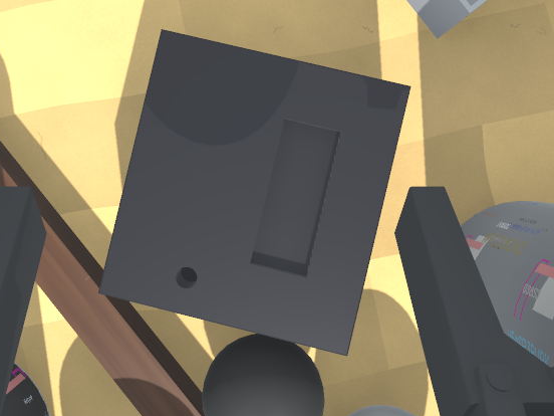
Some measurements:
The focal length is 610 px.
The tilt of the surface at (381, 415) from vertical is 11°.
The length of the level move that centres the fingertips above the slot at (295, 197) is 0.8in.
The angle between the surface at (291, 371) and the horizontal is 51°.
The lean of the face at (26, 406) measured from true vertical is 0°.
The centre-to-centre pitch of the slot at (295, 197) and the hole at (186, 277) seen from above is 1.7in.
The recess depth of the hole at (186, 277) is 0.5in.
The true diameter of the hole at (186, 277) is 0.3in.
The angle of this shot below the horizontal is 86°.
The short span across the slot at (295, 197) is 0.7in.
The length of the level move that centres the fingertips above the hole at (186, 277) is 1.1in.
